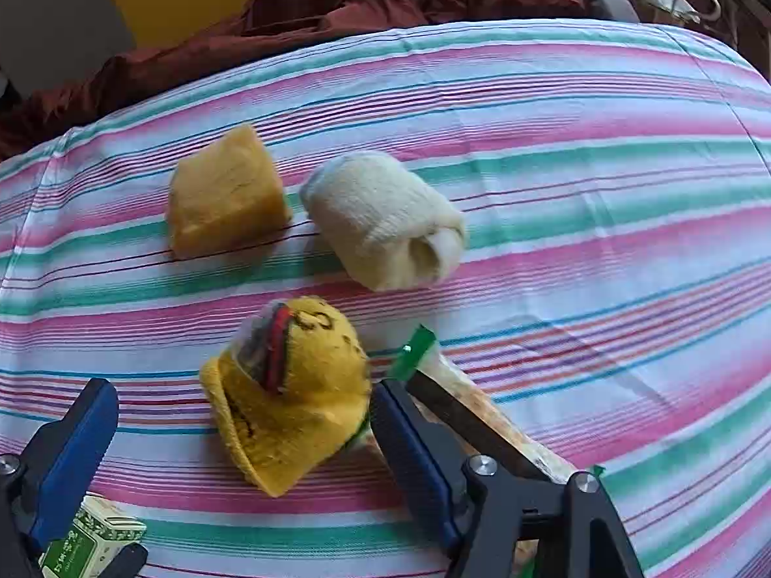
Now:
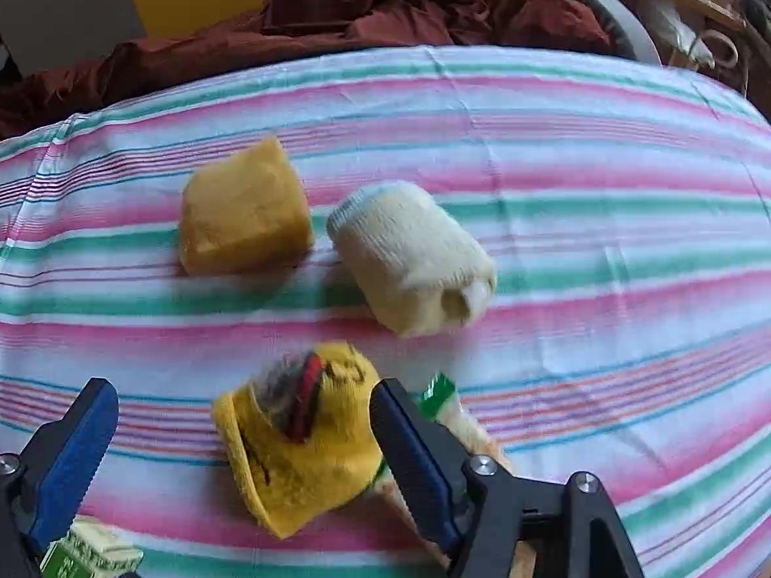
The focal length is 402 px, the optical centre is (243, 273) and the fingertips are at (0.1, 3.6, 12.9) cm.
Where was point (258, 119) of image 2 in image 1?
[239, 113]
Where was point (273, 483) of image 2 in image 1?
[256, 436]
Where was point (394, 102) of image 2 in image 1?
[366, 83]
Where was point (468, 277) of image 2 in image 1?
[433, 226]
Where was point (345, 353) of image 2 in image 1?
[314, 304]
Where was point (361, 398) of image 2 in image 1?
[332, 345]
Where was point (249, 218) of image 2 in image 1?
[226, 198]
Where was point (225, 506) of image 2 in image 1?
[220, 472]
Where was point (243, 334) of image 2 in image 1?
[231, 306]
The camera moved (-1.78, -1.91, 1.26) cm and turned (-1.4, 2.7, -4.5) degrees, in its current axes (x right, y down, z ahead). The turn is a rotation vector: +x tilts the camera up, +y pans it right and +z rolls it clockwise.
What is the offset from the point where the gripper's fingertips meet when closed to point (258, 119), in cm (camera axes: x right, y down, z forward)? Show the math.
Match in image 1: (239, 113)
Lens distortion: small
With the camera's turn undone = (239, 113) rotated by (1.4, -2.7, 4.5) degrees = (233, 101)
Shift in x = 233 - 258 = -25 px
Pixels from centre = 233 - 243 = -10 px
Depth = (focal length × move right - pixels from centre × move ahead) / shift = (402 × (-1.78) - (-10) × 1.26) / (-25) = (-715.56 - (-12.6)) / (-25) = -702.96 / (-25) = 28.1 cm
Right of the camera ≈ 1.1 cm
Down from the camera ≈ -11.4 cm
Offset = (right, down, depth) - fingertips = (1.1, -11.4, 28.1) - (0.1, 3.6, 12.9) = (1.0, -15.0, 15.2) cm
Would the fingertips close on that exact spot? no
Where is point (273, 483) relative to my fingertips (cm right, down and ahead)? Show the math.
Match in image 1: (256, 436)
Lens distortion: too large to triangulate
Depth ≈ 13.5 cm
Right of the camera ≈ 1.1 cm
Down from the camera ≈ 7.8 cm
Offset = (right, down, depth) - fingertips = (1.1, 7.8, 13.5) - (0.1, 3.6, 12.9) = (1.0, 4.2, 0.6) cm
Would the fingertips close on that exact spot? no
